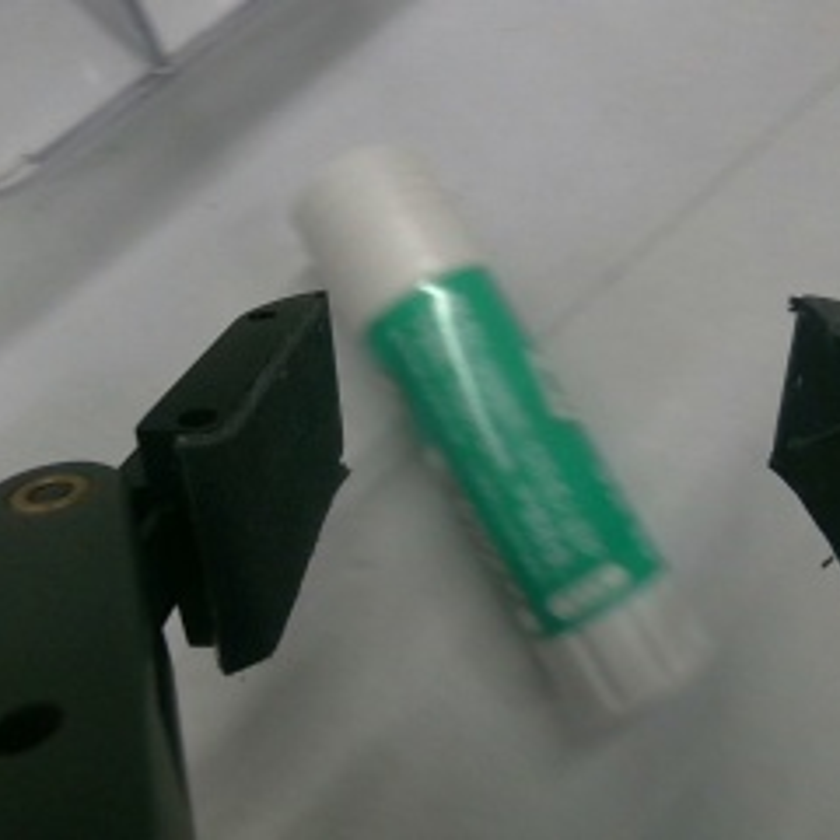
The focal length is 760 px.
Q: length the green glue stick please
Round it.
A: Maybe 10 cm.
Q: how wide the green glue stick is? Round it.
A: My estimate is 2 cm.
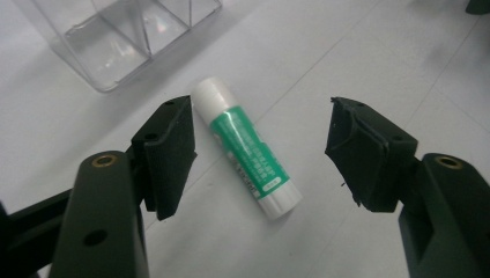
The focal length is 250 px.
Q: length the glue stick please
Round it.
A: Maybe 10 cm.
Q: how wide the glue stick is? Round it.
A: My estimate is 2 cm.
